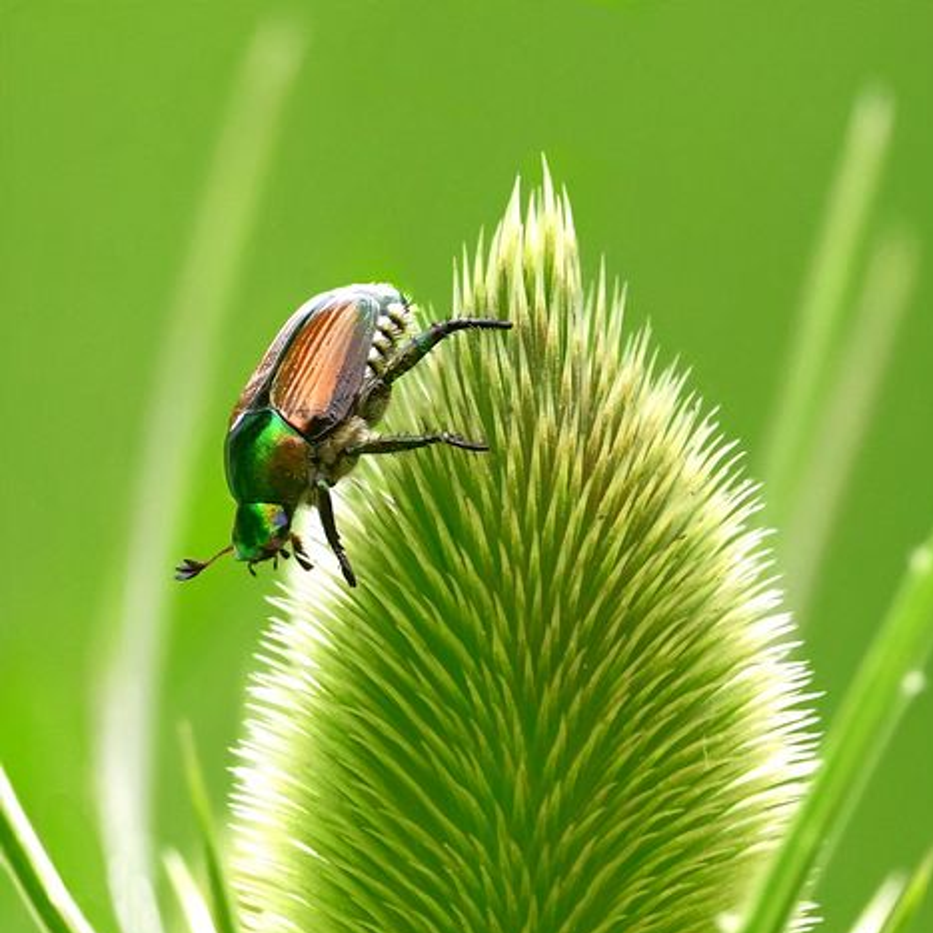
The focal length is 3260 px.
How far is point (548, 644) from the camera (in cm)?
12.5
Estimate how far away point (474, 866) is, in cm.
12.7
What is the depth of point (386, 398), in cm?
12.7
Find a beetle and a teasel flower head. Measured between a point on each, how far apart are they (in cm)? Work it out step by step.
Beetle: pixel (322, 416), depth ≈ 12.5 cm
Teasel flower head: pixel (520, 748), depth ≈ 12.6 cm
Difference in the image plane ≈ 1.5 cm
Depth difference = 12.6 - 12.5 = 0.1 cm
Total distance = sqrt(difference in the image plane^2 + depth difference^2) = sqrt(1.5^2 + 0.1^2) = 1.5 cm
